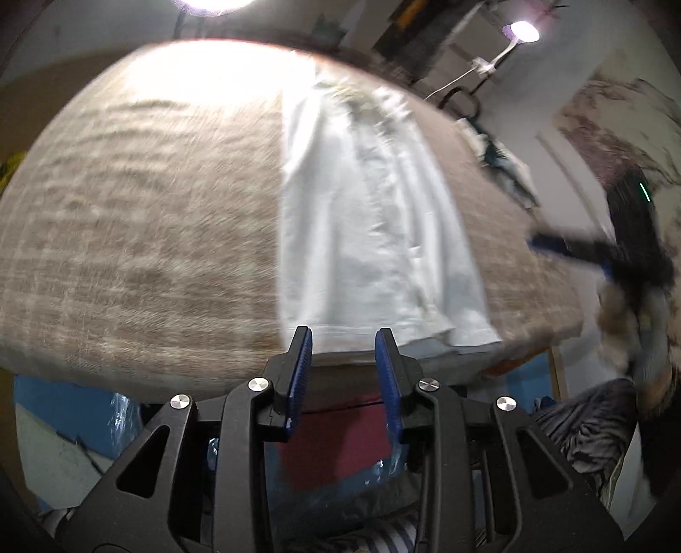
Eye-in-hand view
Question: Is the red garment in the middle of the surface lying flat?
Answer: It's white, not red, and it's lying mostly flat.

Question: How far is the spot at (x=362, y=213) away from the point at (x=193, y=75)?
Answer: 339 mm

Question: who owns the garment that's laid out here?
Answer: Can't tell from the photo.

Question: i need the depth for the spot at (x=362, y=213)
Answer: 239 mm

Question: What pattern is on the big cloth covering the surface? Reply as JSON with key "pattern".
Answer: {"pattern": "checked"}

